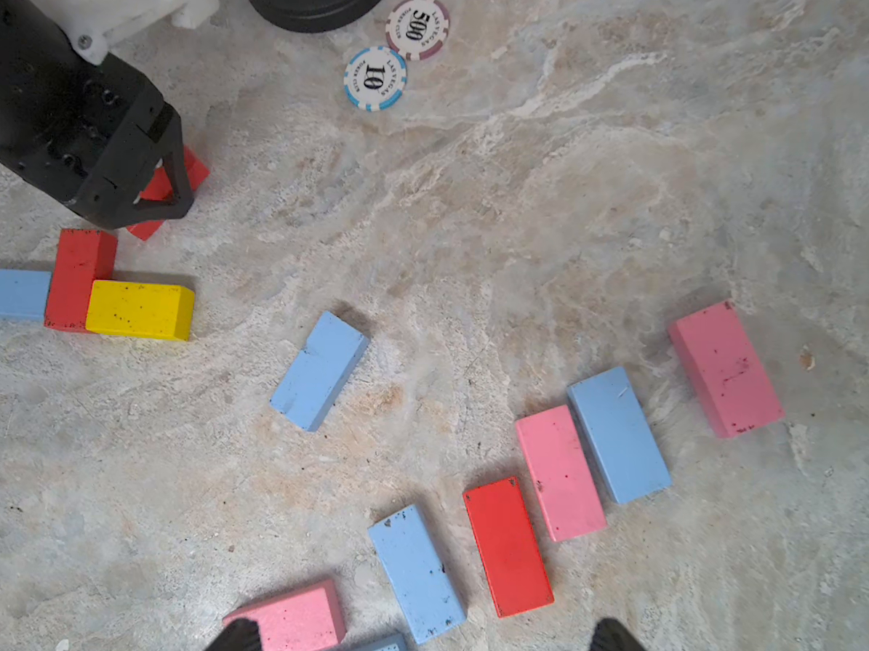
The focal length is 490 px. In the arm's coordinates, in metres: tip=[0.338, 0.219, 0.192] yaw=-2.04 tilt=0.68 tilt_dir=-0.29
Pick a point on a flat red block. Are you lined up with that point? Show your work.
Flat red block: pixel (507, 547)
Where the gripper would land if it went straight down: (468, 529)
Error right in the picture ≈ 0.020 m
Error up in the picture ≈ -0.008 m
Picture right, in the arm's axes = (cos(yaw), sin(yaw)) = (cos(-2.04), sin(-2.04)) = (-0.452, -0.892)
Picture up, in the arm's axes = (-sin(yaw), cos(yaw)) = (0.892, -0.452)
Move = error right × picture right + error up × picture up = 0.020 × (-0.452, -0.892) + (-0.008) × (0.892, -0.452) = (-0.016, -0.014) m
New position = tip + move = (0.338, 0.219) + (-0.016, -0.014) = (0.322, 0.205) m
Distance to move = √((-0.016)² + (-0.014)²) = 0.021 m
Lined up (within 0.02 m)? 0.021 ≥ 0.02, so no
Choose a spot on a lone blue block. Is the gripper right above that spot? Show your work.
Lone blue block: pixel (319, 371)
Where the gripper would land if it went straight down: (468, 529)
Error right in the picture ≈ -0.082 m
Error up in the picture ≈ 0.078 m
Picture right, in the arm's axes = (cos(yaw), sin(yaw)) = (cos(-2.04), sin(-2.04)) = (-0.452, -0.892)
Picture up, in the arm's axes = (-sin(yaw), cos(yaw)) = (0.892, -0.452)
Move = error right × picture right + error up × picture up = -0.082 × (-0.452, -0.892) + 0.078 × (0.892, -0.452) = (0.107, 0.038) m
New position = tip + move = (0.338, 0.219) + (0.107, 0.038) = (0.445, 0.257) m
Distance to move = √(0.107² + 0.038²) = 0.114 m
Lined up (within 0.02 m)? 0.114 ≥ 0.02, so no
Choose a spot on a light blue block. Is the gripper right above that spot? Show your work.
Light blue block: pixel (6, 293)
Where the gripper would land if it went straight down: (468, 529)
Error right in the picture ≈ -0.292 m
Error up in the picture ≈ 0.130 m
Picture right, in the arm's axes = (cos(yaw), sin(yaw)) = (cos(-2.04), sin(-2.04)) = (-0.452, -0.892)
Picture up, in the arm's axes = (-sin(yaw), cos(yaw)) = (0.892, -0.452)
Move = error right × picture right + error up × picture up = -0.292 × (-0.452, -0.892) + 0.130 × (0.892, -0.452) = (0.248, 0.202) m
New position = tip + move = (0.338, 0.219) + (0.248, 0.202) = (0.586, 0.421) m
Distance to move = √(0.248² + 0.202²) = 0.320 m
Lined up (within 0.02 m)? 0.320 ≥ 0.02, so no
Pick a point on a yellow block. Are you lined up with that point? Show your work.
Yellow block: pixel (139, 310)
Where the gripper would land if it went straight down: (468, 529)
Error right in the picture ≈ -0.197 m
Error up in the picture ≈ 0.116 m
Picture right, in the arm's axes = (cos(yaw), sin(yaw)) = (cos(-2.04), sin(-2.04)) = (-0.452, -0.892)
Picture up, in the arm's axes = (-sin(yaw), cos(yaw)) = (0.892, -0.452)
Move = error right × picture right + error up × picture up = -0.197 × (-0.452, -0.892) + 0.116 × (0.892, -0.452) = (0.193, 0.123) m
New position = tip + move = (0.338, 0.219) + (0.193, 0.123) = (0.531, 0.342) m
Distance to move = √(0.193² + 0.123²) = 0.229 m
Lined up (within 0.02 m)? 0.229 ≥ 0.02, so no
